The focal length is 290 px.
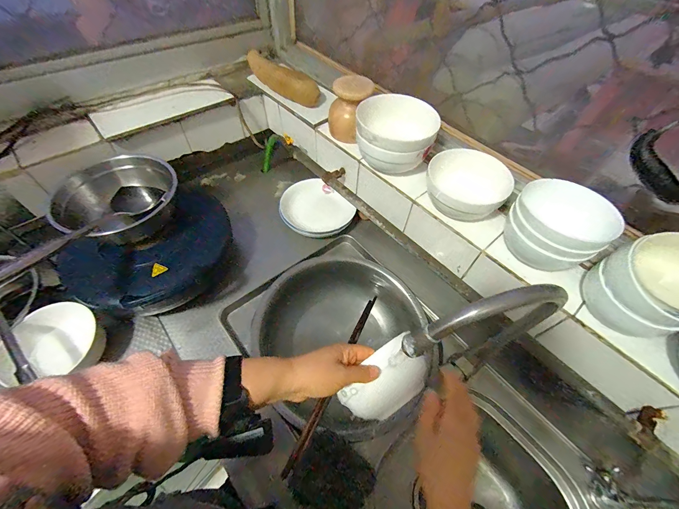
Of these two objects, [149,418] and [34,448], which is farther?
[149,418]

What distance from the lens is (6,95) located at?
56.4cm

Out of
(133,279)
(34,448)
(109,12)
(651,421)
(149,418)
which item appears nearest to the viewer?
(34,448)

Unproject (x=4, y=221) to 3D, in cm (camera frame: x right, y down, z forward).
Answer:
(-70.2, -7.0, 60.9)

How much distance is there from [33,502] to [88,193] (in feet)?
1.887

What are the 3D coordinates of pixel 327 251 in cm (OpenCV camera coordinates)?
(-2.9, -0.7, 71.9)

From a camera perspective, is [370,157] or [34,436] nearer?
[34,436]

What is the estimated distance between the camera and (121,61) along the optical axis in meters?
0.645

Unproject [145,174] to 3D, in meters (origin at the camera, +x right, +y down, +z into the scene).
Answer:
(-0.426, -0.177, 0.639)

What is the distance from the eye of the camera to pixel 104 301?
529mm

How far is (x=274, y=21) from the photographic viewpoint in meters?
0.783

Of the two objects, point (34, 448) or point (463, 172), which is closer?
point (34, 448)

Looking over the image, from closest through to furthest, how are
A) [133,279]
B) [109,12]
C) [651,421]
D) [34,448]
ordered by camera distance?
1. [34,448]
2. [651,421]
3. [133,279]
4. [109,12]

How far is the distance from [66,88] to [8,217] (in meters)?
0.298

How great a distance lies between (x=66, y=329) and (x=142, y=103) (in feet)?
1.731

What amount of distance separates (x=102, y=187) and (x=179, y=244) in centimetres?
19.4

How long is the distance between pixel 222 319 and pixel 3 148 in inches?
21.76

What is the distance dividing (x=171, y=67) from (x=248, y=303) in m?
0.611

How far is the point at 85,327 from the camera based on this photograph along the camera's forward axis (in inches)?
22.86

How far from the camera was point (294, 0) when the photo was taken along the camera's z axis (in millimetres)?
748

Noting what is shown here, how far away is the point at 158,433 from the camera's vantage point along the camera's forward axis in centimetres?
25.7

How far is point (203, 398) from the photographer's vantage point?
0.284 meters

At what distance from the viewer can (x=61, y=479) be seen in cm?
21.0
